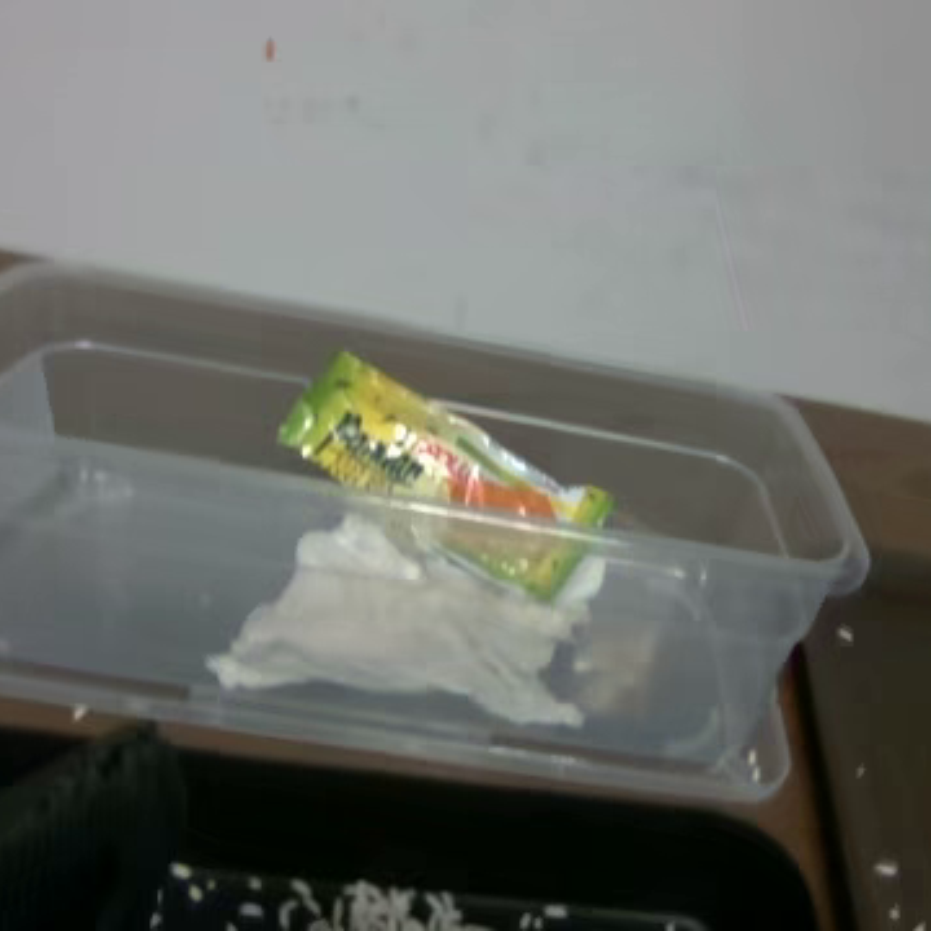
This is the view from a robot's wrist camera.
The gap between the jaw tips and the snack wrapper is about 26 cm.
